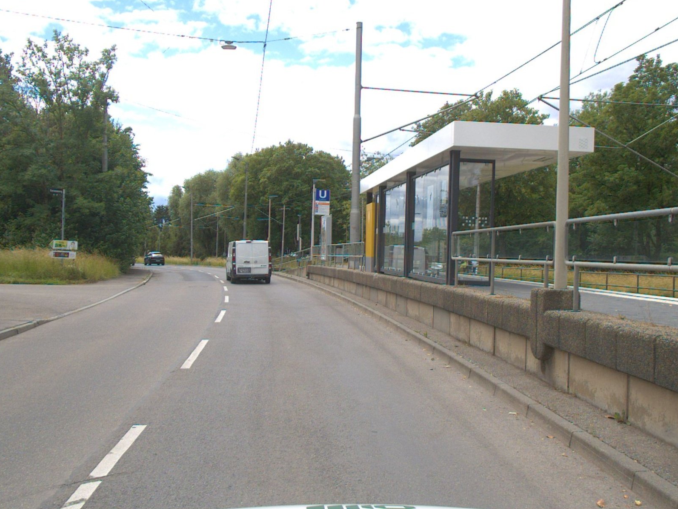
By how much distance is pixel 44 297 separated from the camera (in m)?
20.9

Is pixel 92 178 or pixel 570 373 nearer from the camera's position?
pixel 570 373

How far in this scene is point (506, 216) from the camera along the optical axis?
49780mm

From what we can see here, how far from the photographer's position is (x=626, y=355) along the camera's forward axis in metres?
5.68

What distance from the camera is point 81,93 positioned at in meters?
37.5

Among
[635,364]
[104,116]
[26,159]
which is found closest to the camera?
[635,364]

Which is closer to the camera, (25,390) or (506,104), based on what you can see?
(25,390)

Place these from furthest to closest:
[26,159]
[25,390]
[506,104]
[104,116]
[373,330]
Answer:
[506,104] > [104,116] > [26,159] > [373,330] > [25,390]

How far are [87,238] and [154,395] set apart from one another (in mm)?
33068

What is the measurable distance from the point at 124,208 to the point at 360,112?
1854cm

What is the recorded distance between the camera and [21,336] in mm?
12340

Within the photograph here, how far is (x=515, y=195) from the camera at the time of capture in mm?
50674

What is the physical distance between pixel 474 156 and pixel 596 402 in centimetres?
709

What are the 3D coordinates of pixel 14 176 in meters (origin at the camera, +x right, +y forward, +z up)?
(-17.04, 35.74, 3.92)

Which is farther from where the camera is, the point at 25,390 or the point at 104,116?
the point at 104,116

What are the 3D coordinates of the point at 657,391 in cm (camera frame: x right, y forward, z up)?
(246, 537, -101)

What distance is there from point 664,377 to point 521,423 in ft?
5.31

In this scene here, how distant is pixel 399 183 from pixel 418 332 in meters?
6.85

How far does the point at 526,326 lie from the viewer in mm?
8002

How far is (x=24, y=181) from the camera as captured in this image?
34.9 meters

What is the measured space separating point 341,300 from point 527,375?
13.8 m

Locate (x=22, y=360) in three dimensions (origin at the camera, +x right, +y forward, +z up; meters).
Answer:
(-4.60, 9.90, -1.47)

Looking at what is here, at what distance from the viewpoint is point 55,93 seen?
37.2 meters
